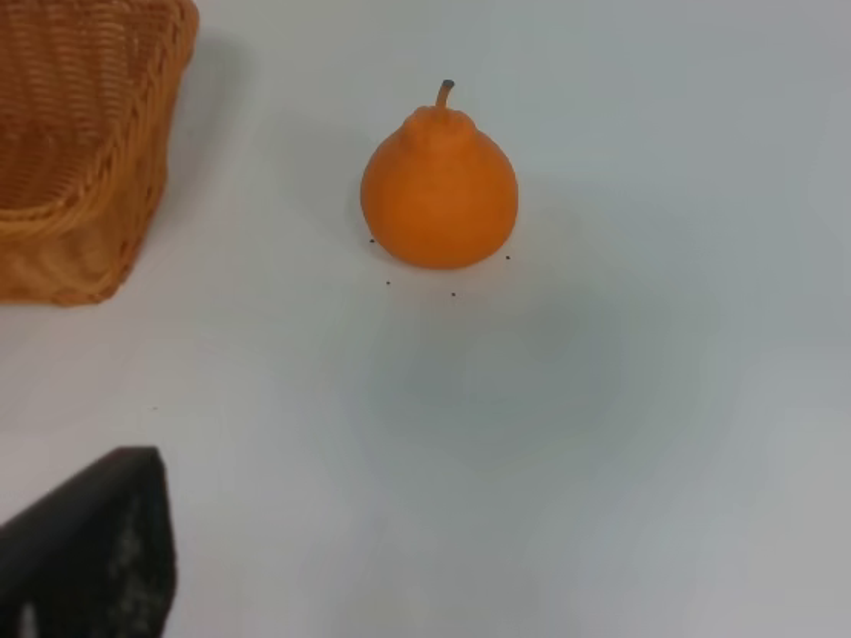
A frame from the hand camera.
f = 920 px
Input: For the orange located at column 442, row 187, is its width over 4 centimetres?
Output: Yep.
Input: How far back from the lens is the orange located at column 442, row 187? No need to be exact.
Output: Approximately 46 centimetres.
